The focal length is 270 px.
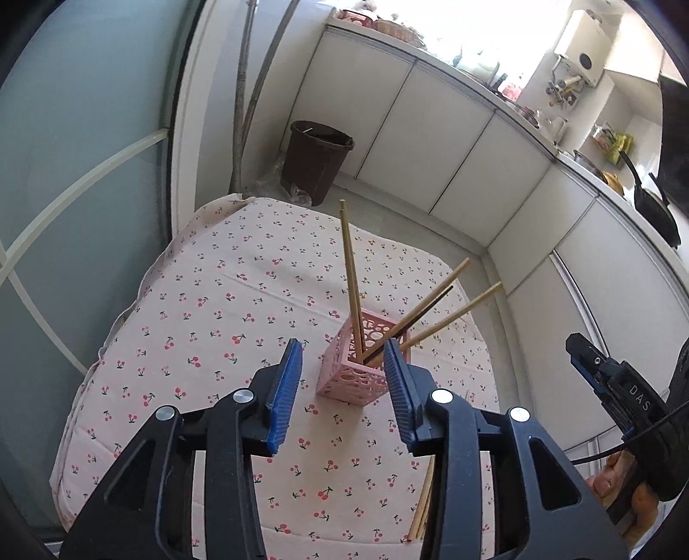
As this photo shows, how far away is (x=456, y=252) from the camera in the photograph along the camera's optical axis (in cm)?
132.0

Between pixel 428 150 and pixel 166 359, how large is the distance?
46.68 inches

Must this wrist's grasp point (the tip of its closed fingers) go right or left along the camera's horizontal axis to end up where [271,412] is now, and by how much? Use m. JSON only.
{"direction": "left", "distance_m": 0.022}

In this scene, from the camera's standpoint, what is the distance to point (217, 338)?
0.993 feet

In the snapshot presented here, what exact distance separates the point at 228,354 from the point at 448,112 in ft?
3.808

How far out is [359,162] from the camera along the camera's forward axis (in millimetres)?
1136

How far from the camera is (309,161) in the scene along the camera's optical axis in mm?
890

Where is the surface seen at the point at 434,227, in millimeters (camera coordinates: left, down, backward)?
(-470, -280, -1318)

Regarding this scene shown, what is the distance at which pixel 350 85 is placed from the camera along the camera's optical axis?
88.8cm

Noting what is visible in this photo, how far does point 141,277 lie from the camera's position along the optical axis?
12.80 inches

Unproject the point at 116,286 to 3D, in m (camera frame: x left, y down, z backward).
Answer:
(0.313, 0.007, -0.264)

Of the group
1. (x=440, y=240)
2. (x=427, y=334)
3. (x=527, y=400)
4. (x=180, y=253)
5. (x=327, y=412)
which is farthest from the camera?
(x=440, y=240)

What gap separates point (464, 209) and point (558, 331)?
29.63 inches

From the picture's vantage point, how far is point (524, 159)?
0.943 m

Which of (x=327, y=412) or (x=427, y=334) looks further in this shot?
(x=327, y=412)

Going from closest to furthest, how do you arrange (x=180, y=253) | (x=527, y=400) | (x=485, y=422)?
(x=485, y=422), (x=180, y=253), (x=527, y=400)

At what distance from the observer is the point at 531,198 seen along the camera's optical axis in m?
1.034

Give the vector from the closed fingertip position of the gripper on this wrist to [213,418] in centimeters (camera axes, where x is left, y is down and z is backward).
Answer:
(3.9, 0.6, 6.6)

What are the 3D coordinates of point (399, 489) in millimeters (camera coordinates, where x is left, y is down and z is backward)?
(-69, 259, -250)

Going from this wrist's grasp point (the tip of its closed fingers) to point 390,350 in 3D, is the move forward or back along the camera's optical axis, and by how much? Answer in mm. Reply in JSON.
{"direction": "back", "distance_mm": 21}

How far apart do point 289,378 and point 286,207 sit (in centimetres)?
50.1

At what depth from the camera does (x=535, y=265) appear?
917mm

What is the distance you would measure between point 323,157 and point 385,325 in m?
0.765

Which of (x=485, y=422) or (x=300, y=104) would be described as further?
(x=300, y=104)

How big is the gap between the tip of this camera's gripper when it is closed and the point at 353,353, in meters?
0.168

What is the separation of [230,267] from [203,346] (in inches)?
5.57

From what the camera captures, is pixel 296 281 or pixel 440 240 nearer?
pixel 296 281
